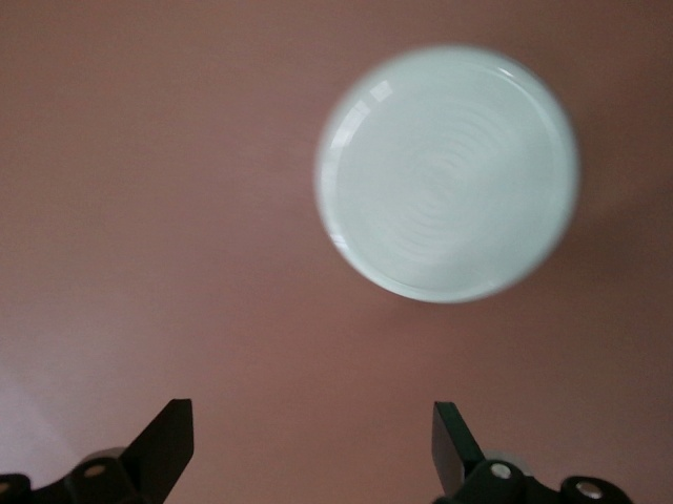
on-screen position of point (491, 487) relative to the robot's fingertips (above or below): Below
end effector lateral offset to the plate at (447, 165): Right by 8.5 cm
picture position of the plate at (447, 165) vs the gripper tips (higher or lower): Higher
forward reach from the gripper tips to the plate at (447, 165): 12.8 cm
